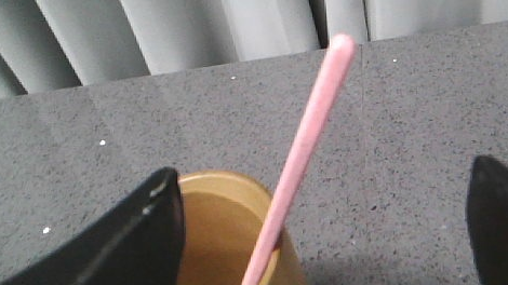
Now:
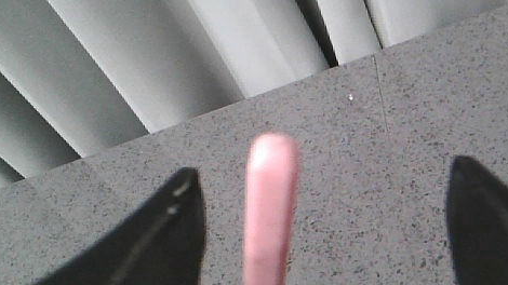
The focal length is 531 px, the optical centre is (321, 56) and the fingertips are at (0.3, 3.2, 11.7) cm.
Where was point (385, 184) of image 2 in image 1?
[354, 146]
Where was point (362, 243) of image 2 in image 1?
[328, 186]
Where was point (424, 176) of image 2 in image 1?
[386, 145]
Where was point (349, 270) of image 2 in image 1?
[314, 204]
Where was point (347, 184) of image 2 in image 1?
[322, 141]
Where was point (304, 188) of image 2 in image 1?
[286, 139]
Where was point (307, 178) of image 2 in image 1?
[289, 132]
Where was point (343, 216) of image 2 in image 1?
[315, 165]
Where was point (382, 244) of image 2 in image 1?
[343, 189]
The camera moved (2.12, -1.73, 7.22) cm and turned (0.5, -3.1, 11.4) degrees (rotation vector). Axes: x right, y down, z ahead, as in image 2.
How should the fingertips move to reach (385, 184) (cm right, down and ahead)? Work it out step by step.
Same point in image 1: (354, 146)
Lens distortion: small
Without the rotation = (354, 146) rotated by (-0.5, 3.1, -11.4) degrees = (401, 140)
Shift in y = 140 - 184 = -44 px
Pixels from centre = 140 - 56 = 84 px
Depth = (focal length * move down - pixels from centre * move ahead) / shift = (531 * (-1.73) - 84 * 7.22) / (-44) = (-918.63 - 606.48) / (-44) = -1525.11 / (-44) = 34.7 cm
Right of the camera = (x - centre x) * depth / focal length = (385 - 321) * 34.7 / 531 = 4.2 cm
Down from the camera = (y - centre y) * depth / focal length = (184 - 56) * 34.7 / 531 = 8.4 cm
Offset = (right, down, depth) - fingertips = (4.2, 8.4, 34.7) - (0.3, 3.2, 11.7) = (3.9, 5.2, 23.0) cm
If I closed now, would that point be between the fingertips? no
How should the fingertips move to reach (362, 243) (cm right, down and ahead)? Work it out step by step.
Same point in image 1: (328, 186)
Lens distortion: small
Without the rotation = (328, 186) rotated by (-0.5, 3.1, -11.4) degrees = (383, 185)
Shift in y = 185 - 243 = -58 px
Pixels from centre = 185 - 56 = 129 px
Depth = (focal length * move down - pixels from centre * move ahead) / shift = (531 * (-1.73) - 129 * 7.22) / (-58) = (-918.63 - 931.38) / (-58) = -1850.01 / (-58) = 31.9 cm
Right of the camera = (x - centre x) * depth / focal length = (362 - 321) * 31.9 / 531 = 2.5 cm
Down from the camera = (y - centre y) * depth / focal length = (243 - 56) * 31.9 / 531 = 11.2 cm
Offset = (right, down, depth) - fingertips = (2.5, 11.2, 31.9) - (0.3, 3.2, 11.7) = (2.2, 8.0, 20.2) cm
If I closed now, would that point be between the fingertips? no
